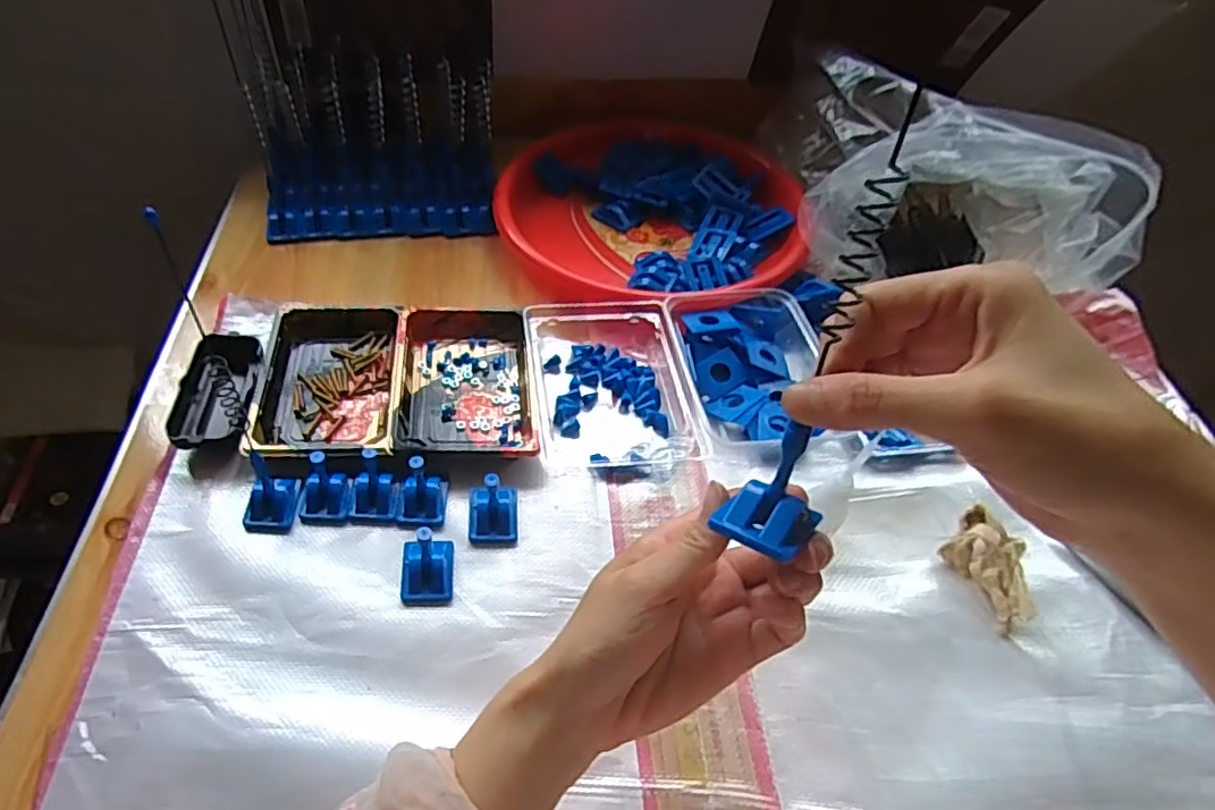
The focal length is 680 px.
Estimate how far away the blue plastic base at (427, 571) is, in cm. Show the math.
Endpoints: (428, 527), (426, 606)
True size: about 5.0 cm
Size in pixels = sqrt((428 - 426)^2 + (606 - 527)^2) = 79 px
Depth = focal length * true size / size in pixels = 680 * 5.0 / 79 = 43.0 cm
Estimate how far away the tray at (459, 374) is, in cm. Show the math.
Endpoints: (467, 310), (467, 454)
True size: about 11.5 cm
Size in pixels = 454 - 310 = 144 px
Depth = focal length * true size / size in pixels = 680 * 11.5 / 144 = 54.3 cm
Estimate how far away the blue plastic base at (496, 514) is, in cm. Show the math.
Endpoints: (492, 472), (492, 546)
True size: about 5.0 cm
Size in pixels = 546 - 472 = 74 px
Depth = focal length * true size / size in pixels = 680 * 5.0 / 74 = 45.9 cm
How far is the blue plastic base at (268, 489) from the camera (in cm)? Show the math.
Endpoints: (255, 453), (256, 533)
True size: about 5.5 cm
Size in pixels = sqrt((256 - 255)^2 + (533 - 453)^2) = 80 px
Depth = focal length * true size / size in pixels = 680 * 5.5 / 80 = 46.8 cm
